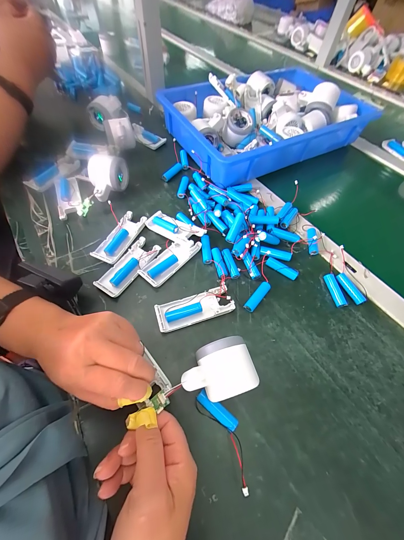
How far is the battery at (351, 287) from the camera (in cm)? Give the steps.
Edges: (338, 273), (362, 303)
Physical size ≈ 5.8 cm
Apparent size = sqrt((362 - 338)^2 + (303 - 273)^2) = 38 px
Focal length ≈ 220 px
Distance from the camera = focal length * physical size / apparent size = 220 * 5.8 / 38 = 33.6 cm
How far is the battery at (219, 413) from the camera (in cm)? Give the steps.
Edges: (199, 393), (236, 428)
Physical size ≈ 5.7 cm
Apparent size = sqrt((236 - 199)^2 + (428 - 393)^2) = 51 px
Distance from the camera = focal length * physical size / apparent size = 220 * 5.7 / 51 = 24.6 cm
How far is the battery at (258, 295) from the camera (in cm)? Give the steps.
Edges: (268, 282), (247, 310)
Physical size ≈ 5.2 cm
Apparent size = sqrt((268 - 247)^2 + (310 - 282)^2) = 35 px
Distance from the camera = focal length * physical size / apparent size = 220 * 5.2 / 35 = 32.7 cm
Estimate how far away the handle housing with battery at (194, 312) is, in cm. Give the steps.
Edges: (157, 322), (233, 300)
Physical size ≈ 11.1 cm
Apparent size = sqrt((233 - 157)^2 + (322 - 300)^2) = 79 px
Distance from the camera = focal length * physical size / apparent size = 220 * 11.1 / 79 = 30.9 cm
